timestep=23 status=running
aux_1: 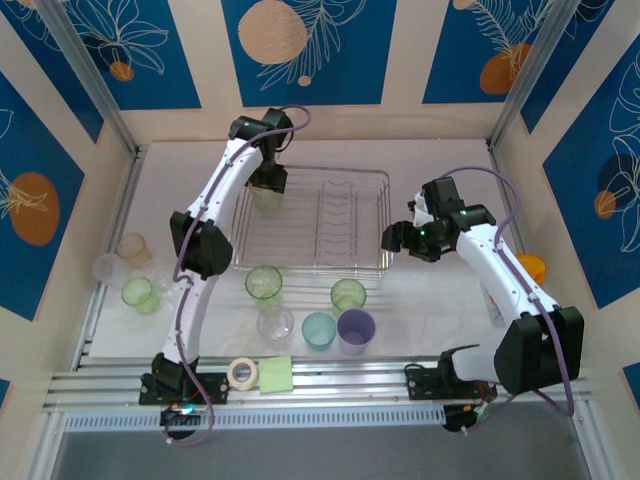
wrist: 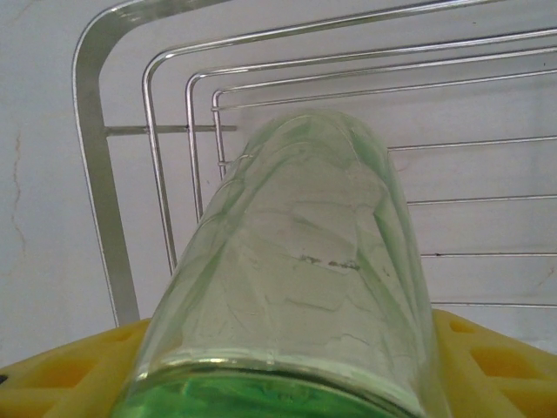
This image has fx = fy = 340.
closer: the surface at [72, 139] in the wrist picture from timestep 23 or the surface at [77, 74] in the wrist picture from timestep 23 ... The surface at [77, 74] in the wrist picture from timestep 23
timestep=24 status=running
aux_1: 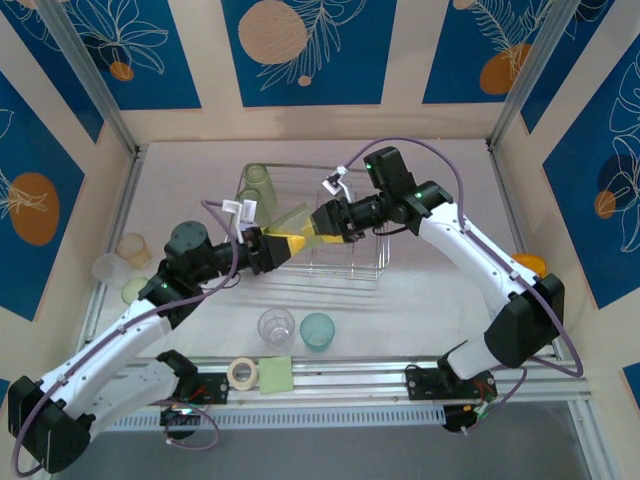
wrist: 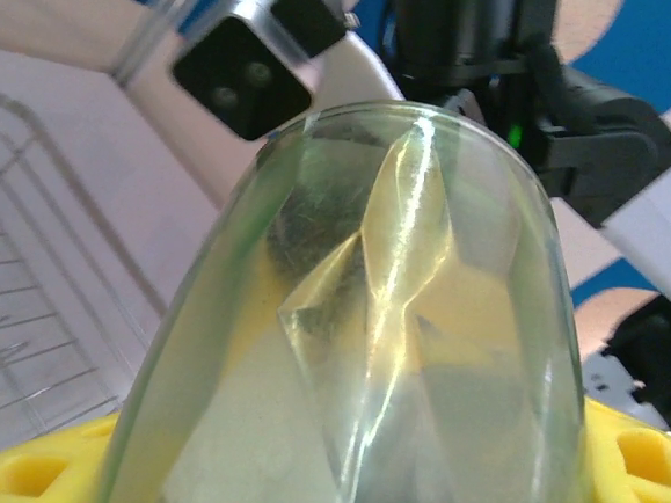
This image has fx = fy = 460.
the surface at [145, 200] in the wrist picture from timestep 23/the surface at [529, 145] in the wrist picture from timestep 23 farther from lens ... The surface at [145, 200] in the wrist picture from timestep 23
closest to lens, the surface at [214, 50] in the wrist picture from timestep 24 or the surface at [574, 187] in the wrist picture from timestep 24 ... The surface at [214, 50] in the wrist picture from timestep 24
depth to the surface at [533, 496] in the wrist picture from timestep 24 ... 57 millimeters
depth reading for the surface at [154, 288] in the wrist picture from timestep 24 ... 533 millimeters
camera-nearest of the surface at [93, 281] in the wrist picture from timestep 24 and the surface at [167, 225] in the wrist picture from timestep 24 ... The surface at [93, 281] in the wrist picture from timestep 24
